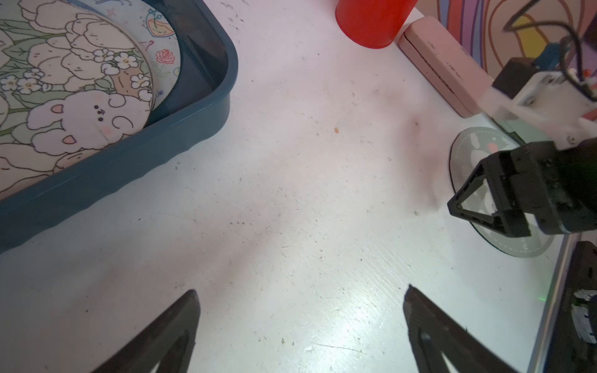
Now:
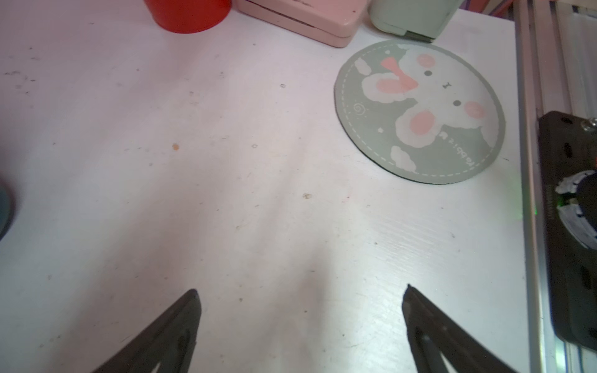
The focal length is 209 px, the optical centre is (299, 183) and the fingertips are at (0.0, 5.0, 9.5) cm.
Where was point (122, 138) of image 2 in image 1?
[300, 103]
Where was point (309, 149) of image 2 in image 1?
[425, 181]
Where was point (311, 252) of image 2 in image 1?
[410, 252]
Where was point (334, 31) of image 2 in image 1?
[468, 105]
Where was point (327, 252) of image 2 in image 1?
[421, 258]
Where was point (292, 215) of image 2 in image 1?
[404, 221]
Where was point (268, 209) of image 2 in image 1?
[389, 209]
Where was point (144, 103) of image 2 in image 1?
[319, 83]
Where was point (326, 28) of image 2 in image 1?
[462, 99]
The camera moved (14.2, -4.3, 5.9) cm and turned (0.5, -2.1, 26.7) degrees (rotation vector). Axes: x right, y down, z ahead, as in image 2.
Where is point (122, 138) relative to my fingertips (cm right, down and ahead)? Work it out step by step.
Same point in image 1: (300, 103)
Lens distortion: small
Corrected for the turn = (300, 103) rotated by (-0.5, 2.1, -26.7) degrees = (272, 111)
Parallax in x = 272 - 122 = 150 px
Pixels from centre = 272 - 299 = -27 px
Depth = (focal length * move right - pixels from centre * move ahead) / parallax = (209 * 14.2 - (-27) * 5.9) / 150 = (2967.8 - (-159.3)) / 150 = 3127.1 / 150 = 20.8 cm
Right of the camera ≈ -17.6 cm
Down from the camera ≈ -4.2 cm
Offset = (right, down, depth) - fingertips = (-17.6, -4.2, 20.8) - (0.0, 5.0, 9.5) = (-17.6, -9.2, 11.3) cm
Between the fingers? no
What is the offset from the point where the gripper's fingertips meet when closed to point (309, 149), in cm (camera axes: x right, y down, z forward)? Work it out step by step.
Same point in image 1: (425, 181)
Lens distortion: small
Corrected for the turn = (425, 181) rotated by (-0.5, 2.1, -26.7) degrees = (421, 123)
Parallax in x = 421 - 309 = 112 px
Pixels from centre = 421 - 299 = 122 px
Depth = (focal length * move right - pixels from centre * move ahead) / parallax = (209 * 14.2 - 122 * 5.9) / 112 = (2967.8 - 719.8) / 112 = 2248 / 112 = 20.1 cm
Right of the camera ≈ 1.0 cm
Down from the camera ≈ -3.0 cm
Offset = (right, down, depth) - fingertips = (1.0, -3.0, 20.1) - (0.0, 5.0, 9.5) = (1.0, -8.0, 10.6) cm
Between the fingers? no
